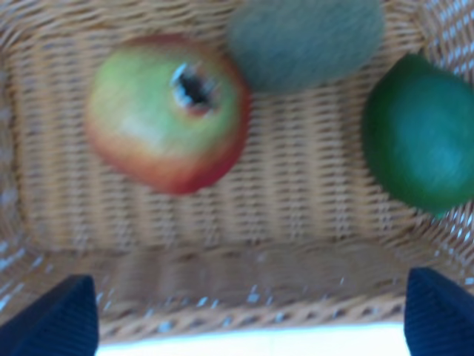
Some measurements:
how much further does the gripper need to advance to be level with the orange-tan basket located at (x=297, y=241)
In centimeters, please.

12.7 cm

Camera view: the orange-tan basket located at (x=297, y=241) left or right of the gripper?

Right

